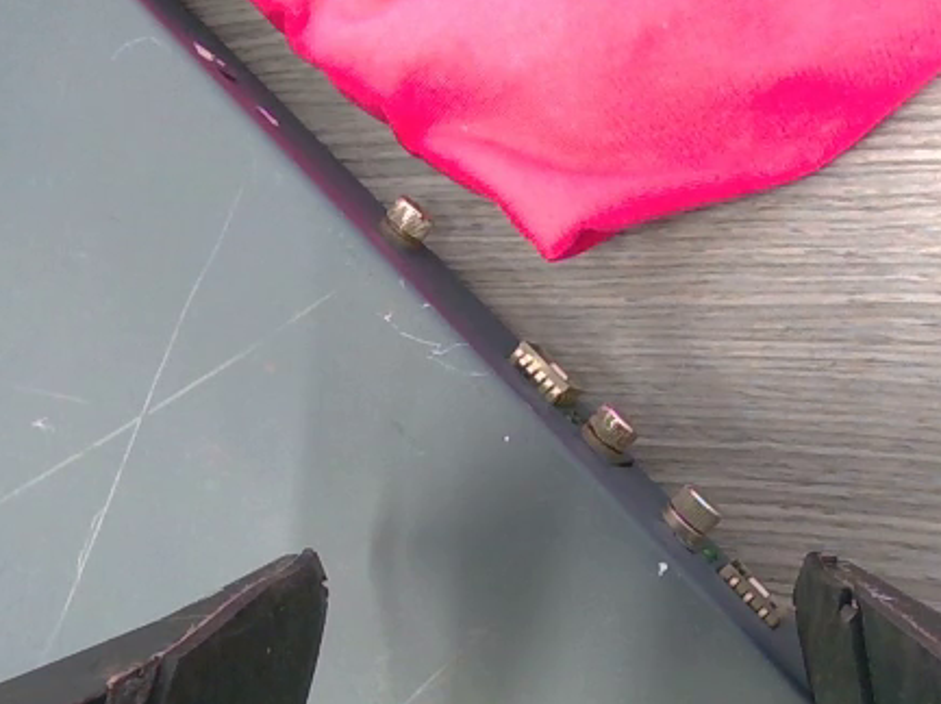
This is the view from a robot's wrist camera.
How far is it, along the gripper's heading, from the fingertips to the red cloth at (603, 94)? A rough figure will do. 4 inches or so.
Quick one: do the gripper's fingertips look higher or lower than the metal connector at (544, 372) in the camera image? In the camera image, the gripper's fingertips appear lower than the metal connector at (544, 372).
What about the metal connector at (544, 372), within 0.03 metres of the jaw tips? no
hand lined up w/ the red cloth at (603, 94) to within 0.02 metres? no
